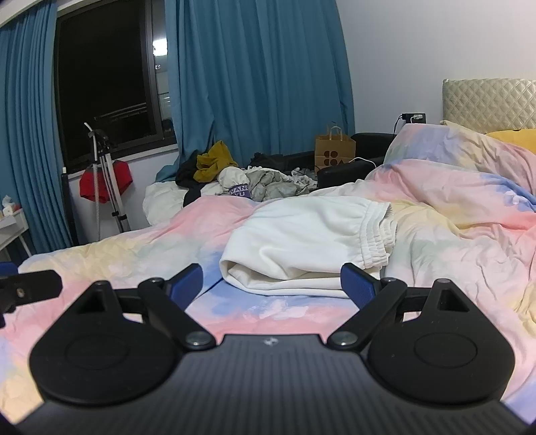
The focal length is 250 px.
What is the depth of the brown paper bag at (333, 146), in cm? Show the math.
Actual span ~ 29.8 cm
Edges: (314, 153), (353, 140)
Span in the image = sqrt((353 - 314)**2 + (153 - 140)**2) = 41 px
Distance = focal length * actual span / span in the image = 250 * 29.8 / 41 = 181.7 cm
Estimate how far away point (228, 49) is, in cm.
154.2
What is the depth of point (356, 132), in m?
2.064
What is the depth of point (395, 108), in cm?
156.5
